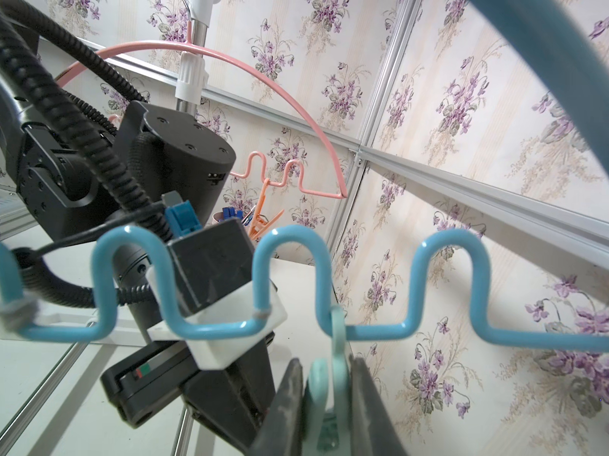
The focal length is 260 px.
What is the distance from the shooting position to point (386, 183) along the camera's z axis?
63.5 cm

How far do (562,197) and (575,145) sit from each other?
0.05 m

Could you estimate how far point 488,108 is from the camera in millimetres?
372

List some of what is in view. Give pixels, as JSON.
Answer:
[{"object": "mint clip", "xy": [317, 381]}, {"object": "blue hanger", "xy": [212, 327]}]

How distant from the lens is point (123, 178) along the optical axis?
106 mm

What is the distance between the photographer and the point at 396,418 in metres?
0.40

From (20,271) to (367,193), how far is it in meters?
0.70

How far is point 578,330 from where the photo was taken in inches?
8.55

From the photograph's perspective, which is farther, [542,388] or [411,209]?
[411,209]

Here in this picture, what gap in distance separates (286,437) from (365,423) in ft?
0.07

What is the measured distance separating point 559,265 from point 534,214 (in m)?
0.07

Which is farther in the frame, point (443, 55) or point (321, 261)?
point (443, 55)

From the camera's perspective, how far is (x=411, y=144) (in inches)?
21.95

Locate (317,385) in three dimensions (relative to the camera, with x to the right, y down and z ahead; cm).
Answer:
(0.4, 4.7, 8.1)

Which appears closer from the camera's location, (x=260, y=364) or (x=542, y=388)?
(x=260, y=364)

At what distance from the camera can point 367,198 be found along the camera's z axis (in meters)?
0.73

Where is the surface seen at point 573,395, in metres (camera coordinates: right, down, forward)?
(0.242, 0.141, 0.212)

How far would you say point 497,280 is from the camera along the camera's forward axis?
30.5 centimetres
